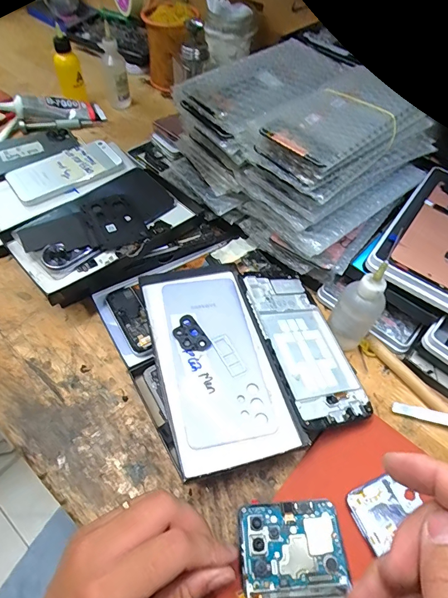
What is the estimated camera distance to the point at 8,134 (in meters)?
0.495

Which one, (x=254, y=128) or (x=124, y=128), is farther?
(x=124, y=128)

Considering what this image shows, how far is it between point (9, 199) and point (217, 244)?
23.1 cm

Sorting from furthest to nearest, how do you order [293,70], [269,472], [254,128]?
[293,70] → [254,128] → [269,472]

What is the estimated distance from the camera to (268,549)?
0.255m

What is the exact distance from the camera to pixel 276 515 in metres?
0.269

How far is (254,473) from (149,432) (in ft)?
0.294

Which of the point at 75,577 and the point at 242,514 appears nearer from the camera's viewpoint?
the point at 75,577

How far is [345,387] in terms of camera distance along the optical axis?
31.6cm

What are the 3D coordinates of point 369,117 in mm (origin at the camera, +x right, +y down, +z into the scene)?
(126, -156, 329)

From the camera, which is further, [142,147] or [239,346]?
[142,147]

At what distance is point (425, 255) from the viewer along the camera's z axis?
13.35 inches

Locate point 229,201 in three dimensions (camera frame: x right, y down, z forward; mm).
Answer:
(6, -100, 391)

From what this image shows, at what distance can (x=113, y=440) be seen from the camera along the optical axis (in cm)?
30.4

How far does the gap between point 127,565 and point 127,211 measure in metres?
0.308

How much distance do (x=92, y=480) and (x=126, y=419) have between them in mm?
50

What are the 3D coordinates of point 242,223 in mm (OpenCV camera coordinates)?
(20, -79, 401)

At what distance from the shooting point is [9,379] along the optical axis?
1.069 ft

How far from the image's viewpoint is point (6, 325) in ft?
1.172

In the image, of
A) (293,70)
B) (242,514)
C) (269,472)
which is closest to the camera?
(242,514)

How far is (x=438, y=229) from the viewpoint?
0.362 metres

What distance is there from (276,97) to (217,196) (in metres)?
0.105

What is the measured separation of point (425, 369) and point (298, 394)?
0.139 metres
